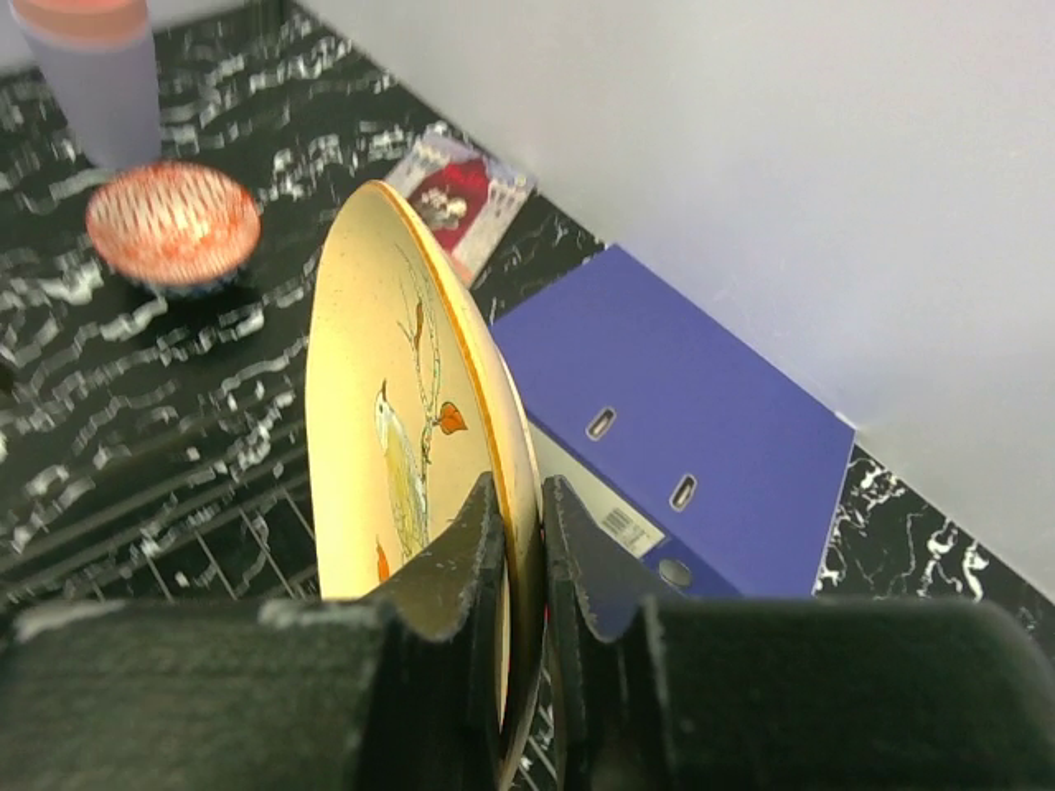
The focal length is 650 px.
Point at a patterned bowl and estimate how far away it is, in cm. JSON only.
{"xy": [173, 226], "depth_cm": 52.7}
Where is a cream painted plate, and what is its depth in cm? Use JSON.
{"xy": [416, 412], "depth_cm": 21.9}
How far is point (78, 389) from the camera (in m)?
0.457
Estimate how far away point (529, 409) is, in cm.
47.1
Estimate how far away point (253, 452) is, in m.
0.473
